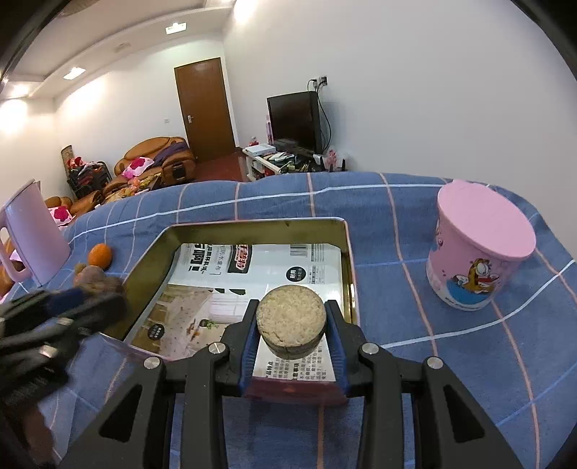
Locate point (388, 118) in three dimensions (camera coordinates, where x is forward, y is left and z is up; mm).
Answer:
(909, -501, 664)

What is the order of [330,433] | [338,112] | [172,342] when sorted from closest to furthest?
[330,433], [172,342], [338,112]

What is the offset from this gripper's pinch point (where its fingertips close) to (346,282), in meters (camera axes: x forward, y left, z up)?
(0.067, -0.050, 0.005)

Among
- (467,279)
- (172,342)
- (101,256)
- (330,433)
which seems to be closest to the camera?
(330,433)

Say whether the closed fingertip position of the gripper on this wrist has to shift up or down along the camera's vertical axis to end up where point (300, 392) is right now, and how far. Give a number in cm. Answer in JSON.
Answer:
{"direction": "down", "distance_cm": 3.8}

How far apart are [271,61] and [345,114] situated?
50.48 inches

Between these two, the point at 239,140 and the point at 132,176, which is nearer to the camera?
the point at 132,176

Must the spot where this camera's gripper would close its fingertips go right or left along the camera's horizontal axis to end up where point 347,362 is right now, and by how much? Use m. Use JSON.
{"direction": "right", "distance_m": 0.020}

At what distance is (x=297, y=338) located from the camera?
0.09 metres

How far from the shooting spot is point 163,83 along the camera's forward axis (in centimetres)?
265.9

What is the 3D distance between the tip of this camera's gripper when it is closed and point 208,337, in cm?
8.8

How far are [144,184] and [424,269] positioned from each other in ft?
7.54

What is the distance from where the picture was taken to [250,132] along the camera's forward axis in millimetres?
3038

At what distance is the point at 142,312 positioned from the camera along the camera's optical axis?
0.603ft

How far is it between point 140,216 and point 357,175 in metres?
0.32

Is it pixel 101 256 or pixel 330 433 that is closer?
pixel 330 433

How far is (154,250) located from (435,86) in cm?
107.8

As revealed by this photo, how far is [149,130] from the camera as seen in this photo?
9.863 feet

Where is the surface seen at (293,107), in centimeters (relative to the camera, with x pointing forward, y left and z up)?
(140.3, -1.7, 104.3)

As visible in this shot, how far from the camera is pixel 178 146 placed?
2910 mm

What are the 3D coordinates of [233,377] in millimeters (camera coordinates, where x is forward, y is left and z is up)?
(66, 20, -45)

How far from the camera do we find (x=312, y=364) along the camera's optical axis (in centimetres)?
14.1

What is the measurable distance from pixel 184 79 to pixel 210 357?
458.6cm

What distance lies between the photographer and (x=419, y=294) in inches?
6.97

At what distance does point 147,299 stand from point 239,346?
0.573 feet

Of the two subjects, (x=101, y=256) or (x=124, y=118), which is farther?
(x=124, y=118)

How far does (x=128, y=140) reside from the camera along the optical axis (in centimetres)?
286.2
